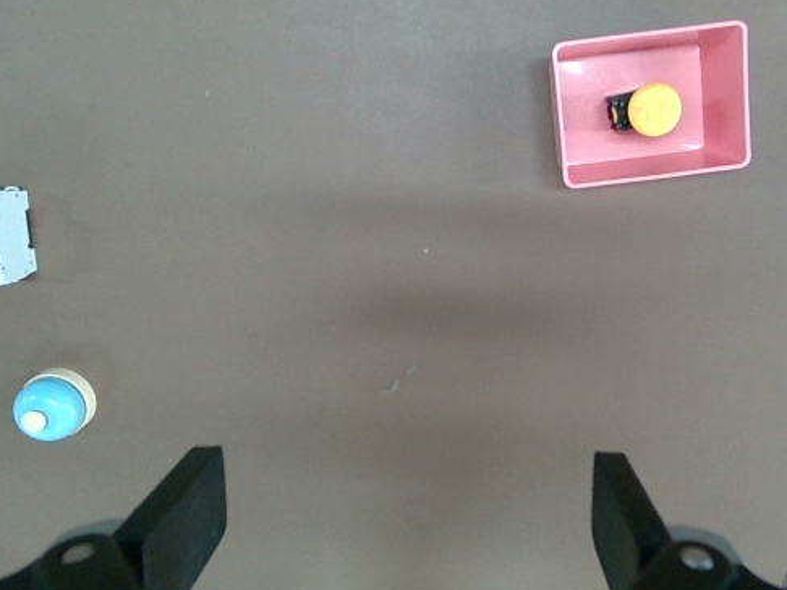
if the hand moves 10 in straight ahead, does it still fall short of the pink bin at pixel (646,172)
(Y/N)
Y
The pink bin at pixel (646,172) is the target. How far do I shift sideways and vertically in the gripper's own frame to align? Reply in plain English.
It's 6.5 in to the right and 2.9 in up.
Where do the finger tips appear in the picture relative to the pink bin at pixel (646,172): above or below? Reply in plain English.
In the picture, the finger tips are below the pink bin at pixel (646,172).
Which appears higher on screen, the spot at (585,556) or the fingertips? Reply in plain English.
The fingertips are higher in the frame.
